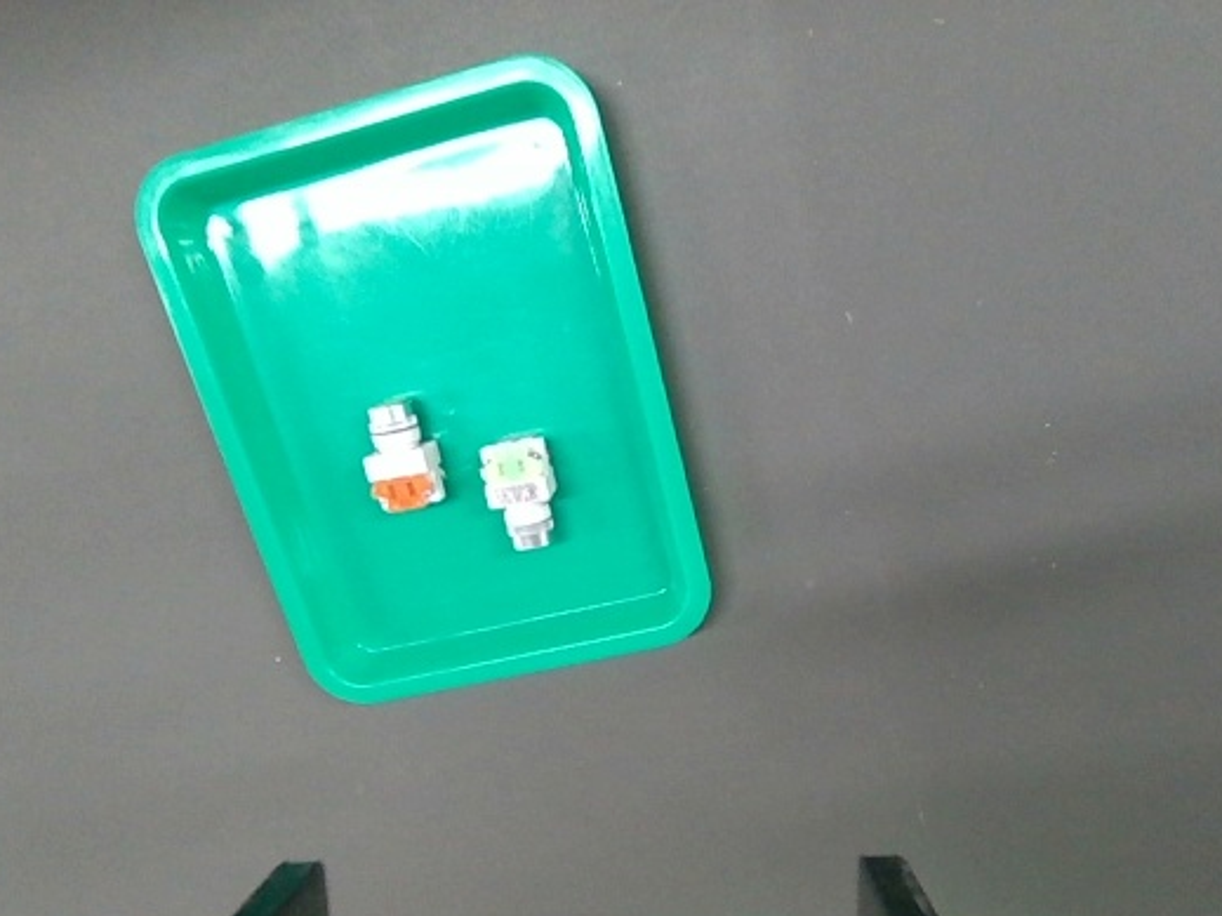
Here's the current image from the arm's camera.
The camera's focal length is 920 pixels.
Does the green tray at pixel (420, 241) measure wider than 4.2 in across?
yep
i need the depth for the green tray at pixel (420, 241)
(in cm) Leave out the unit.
52.0
